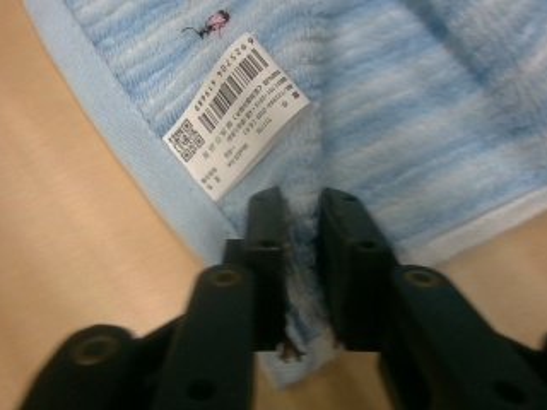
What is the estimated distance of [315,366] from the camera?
107 millimetres

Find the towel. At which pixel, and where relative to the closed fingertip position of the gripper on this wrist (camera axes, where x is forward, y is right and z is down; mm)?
(435, 94), offset (12, 48, -43)

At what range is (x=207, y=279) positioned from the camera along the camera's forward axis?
0.236 ft

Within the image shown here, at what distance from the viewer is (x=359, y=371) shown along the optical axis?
12.5 cm

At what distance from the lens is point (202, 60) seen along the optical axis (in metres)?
0.128

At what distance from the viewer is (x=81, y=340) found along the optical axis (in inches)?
2.35

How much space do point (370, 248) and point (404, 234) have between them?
0.133ft

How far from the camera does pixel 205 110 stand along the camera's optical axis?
4.93 inches

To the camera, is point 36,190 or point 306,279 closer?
point 306,279

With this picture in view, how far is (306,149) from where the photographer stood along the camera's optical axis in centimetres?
11.1

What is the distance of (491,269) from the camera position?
132mm

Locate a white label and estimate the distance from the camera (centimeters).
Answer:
(235, 115), 12.1 centimeters

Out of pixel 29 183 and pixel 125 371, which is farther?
pixel 29 183

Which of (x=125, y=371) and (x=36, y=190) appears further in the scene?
(x=36, y=190)

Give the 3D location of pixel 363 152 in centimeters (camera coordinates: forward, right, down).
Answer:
(12.3, 2.9, -1.7)

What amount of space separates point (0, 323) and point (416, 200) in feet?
0.497

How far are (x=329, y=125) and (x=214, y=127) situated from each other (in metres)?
0.038

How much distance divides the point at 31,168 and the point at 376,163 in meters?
0.128

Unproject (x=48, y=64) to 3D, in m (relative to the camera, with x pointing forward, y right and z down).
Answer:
(0.144, -0.089, -0.056)
